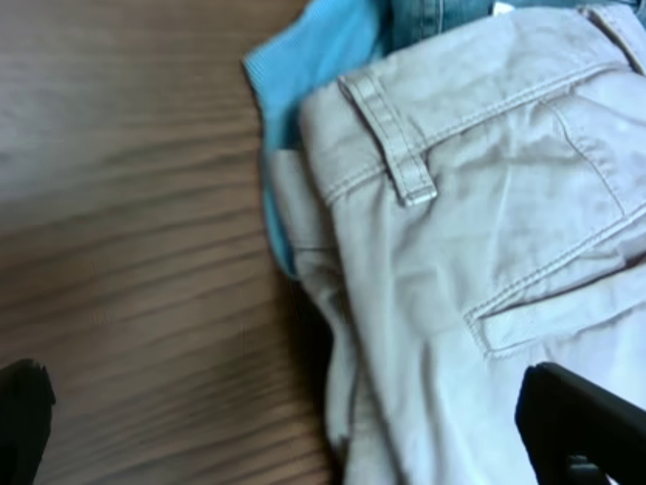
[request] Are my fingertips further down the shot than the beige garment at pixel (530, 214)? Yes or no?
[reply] Yes.
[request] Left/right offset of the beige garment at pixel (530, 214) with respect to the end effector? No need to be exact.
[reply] For the fingers to line up with the beige garment at pixel (530, 214), the hand should shift 3 in to the right.
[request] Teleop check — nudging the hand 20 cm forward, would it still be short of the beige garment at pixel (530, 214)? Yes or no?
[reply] no
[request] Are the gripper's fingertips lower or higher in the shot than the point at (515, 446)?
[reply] The gripper's fingertips are higher in the shot.
